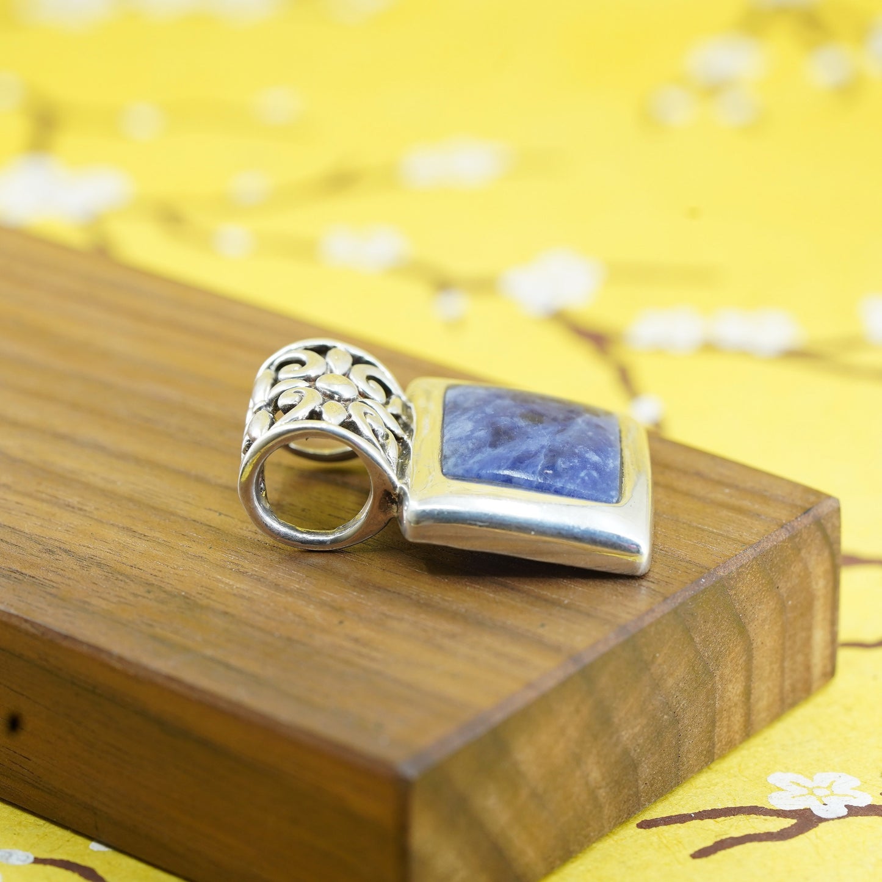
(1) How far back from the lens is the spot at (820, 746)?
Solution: Looks like 14.7 centimeters.
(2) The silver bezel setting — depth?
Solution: Maybe 13.5 centimeters.
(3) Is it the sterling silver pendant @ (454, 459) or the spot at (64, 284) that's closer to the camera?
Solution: The sterling silver pendant @ (454, 459), I think.
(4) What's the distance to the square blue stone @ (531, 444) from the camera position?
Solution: 14.0 centimeters, roughly.
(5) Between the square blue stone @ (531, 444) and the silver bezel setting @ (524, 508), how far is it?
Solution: It comes to 0.6 centimeters.
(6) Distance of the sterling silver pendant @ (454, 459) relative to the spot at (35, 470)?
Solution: It comes to 3.2 centimeters.
